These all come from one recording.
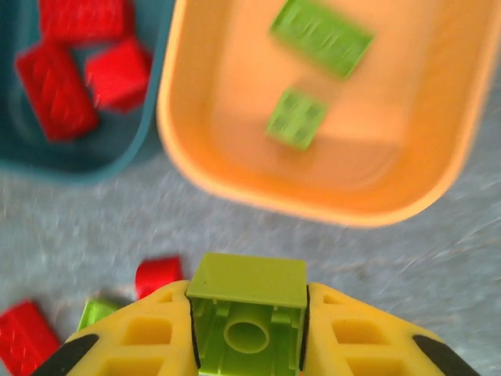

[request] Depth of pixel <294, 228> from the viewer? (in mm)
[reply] 230 mm.
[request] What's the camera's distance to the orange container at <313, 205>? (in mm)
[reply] The depth is 164 mm.
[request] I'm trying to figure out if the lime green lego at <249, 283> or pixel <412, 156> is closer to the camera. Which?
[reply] The lime green lego at <249, 283>, it seems.
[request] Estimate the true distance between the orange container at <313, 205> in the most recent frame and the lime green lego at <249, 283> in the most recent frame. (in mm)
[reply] It's about 88 mm.
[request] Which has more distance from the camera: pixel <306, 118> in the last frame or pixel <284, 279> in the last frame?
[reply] Pixel <306, 118> in the last frame, it's more distant.
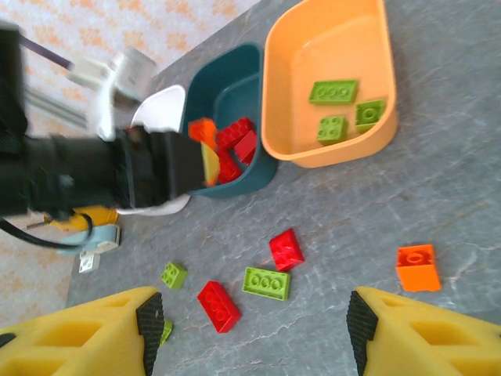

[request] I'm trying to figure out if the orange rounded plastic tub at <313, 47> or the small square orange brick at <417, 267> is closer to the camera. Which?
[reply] The small square orange brick is in front.
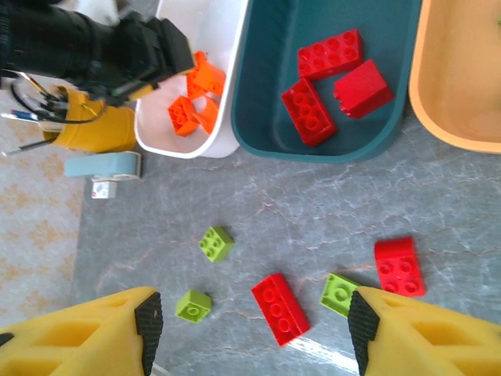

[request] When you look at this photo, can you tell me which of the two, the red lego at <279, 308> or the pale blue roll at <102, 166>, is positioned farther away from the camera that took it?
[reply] The pale blue roll is further.
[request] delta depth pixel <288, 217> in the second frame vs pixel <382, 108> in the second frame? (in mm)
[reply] Pixel <288, 217> in the second frame is farther by 60 mm.
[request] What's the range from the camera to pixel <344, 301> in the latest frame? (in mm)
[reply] Roughly 279 mm.
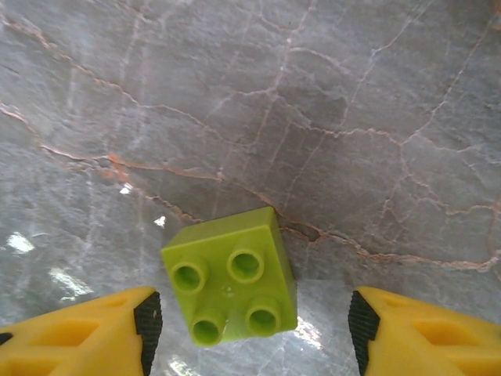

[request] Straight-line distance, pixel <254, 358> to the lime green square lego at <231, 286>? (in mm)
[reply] Approximately 45 mm.
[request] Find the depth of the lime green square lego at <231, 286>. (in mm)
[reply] Looks like 83 mm.
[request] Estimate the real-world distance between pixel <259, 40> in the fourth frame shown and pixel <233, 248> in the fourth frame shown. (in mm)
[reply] Roughly 59 mm.
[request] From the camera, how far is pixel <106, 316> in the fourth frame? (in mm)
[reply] It's about 70 mm away.
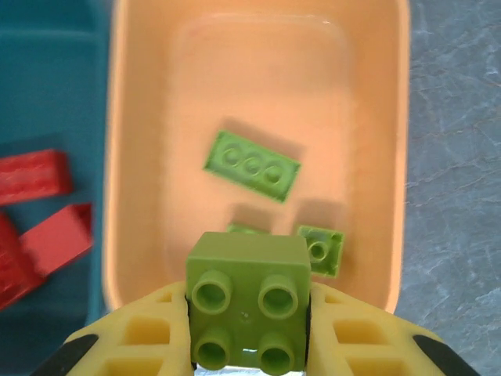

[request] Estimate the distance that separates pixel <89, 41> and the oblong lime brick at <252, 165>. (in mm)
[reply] Somewhere around 158 mm.
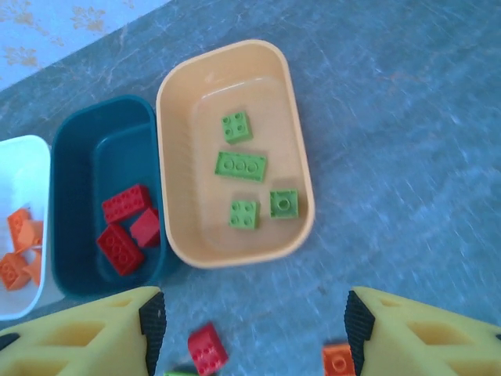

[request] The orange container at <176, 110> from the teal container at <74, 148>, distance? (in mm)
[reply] I get 166 mm.
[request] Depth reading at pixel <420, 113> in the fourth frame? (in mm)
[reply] Somewhere near 87 mm.
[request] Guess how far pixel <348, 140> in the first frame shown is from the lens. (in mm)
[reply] The depth is 216 mm.
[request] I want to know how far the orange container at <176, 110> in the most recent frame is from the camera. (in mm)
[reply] Maybe 395 mm.
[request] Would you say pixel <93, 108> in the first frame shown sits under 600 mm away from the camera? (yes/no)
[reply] Yes.
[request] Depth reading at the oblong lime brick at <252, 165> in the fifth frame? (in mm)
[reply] I'd estimate 219 mm.
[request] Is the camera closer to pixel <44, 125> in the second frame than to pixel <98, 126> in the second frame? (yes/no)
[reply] No.
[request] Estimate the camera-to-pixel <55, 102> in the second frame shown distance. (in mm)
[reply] The depth is 850 mm.
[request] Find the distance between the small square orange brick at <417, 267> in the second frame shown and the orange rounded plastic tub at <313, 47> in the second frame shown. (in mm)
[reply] Roughly 354 mm.
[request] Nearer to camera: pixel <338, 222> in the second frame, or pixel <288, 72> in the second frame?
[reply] Pixel <338, 222> in the second frame sits closer.
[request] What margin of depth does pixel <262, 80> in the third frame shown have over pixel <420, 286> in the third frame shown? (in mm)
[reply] by 99 mm
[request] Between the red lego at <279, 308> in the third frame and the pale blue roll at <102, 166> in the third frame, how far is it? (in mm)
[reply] The distance is about 350 mm.
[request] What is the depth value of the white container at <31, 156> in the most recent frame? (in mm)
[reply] 478 mm.
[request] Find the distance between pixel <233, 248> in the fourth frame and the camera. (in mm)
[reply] 79 mm.
